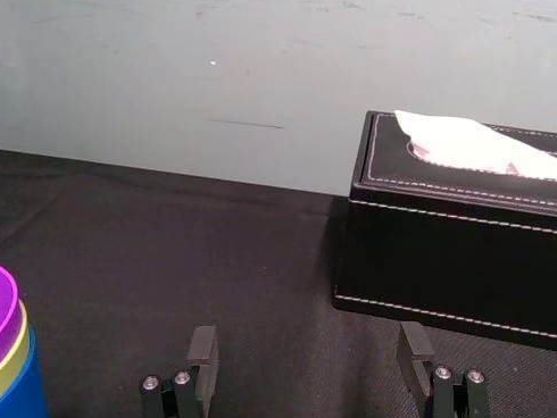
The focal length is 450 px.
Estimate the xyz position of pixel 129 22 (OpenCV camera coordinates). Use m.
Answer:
(-0.219, -0.274, 0.648)

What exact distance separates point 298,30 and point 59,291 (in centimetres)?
45.4

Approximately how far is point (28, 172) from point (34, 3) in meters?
0.375

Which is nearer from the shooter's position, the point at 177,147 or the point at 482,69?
the point at 482,69

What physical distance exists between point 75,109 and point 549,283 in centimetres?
73.1

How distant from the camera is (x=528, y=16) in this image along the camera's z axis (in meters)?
0.528

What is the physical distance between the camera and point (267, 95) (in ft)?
2.156

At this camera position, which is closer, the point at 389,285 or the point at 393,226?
the point at 393,226

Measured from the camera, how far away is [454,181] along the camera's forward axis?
0.258 m

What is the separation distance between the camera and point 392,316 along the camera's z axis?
0.963ft

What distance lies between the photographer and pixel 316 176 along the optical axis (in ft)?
2.327

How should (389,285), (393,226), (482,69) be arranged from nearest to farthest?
1. (393,226)
2. (389,285)
3. (482,69)

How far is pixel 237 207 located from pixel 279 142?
31.0cm

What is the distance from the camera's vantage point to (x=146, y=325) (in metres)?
0.282

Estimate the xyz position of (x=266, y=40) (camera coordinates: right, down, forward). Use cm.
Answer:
(-1.7, -23.4, 61.6)

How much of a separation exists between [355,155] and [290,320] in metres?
0.429

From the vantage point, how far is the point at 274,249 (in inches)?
13.89

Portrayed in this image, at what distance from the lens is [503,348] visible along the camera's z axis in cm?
27.8

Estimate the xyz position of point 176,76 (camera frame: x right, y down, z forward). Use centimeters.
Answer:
(-15.4, -20.1, 67.4)

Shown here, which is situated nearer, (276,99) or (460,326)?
(460,326)

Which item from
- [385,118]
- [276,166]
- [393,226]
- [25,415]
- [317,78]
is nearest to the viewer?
[25,415]

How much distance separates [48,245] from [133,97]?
0.421 meters

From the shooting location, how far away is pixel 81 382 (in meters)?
0.246
